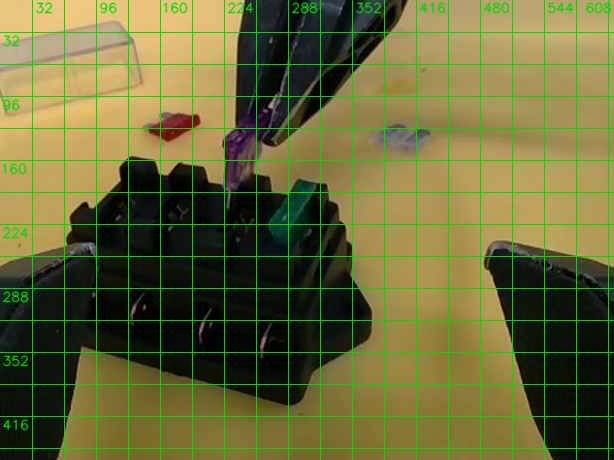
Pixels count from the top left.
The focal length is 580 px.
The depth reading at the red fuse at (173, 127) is 24.2 centimeters.
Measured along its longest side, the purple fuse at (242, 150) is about 1.9 centimeters.
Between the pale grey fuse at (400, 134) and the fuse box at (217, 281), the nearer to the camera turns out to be the fuse box.
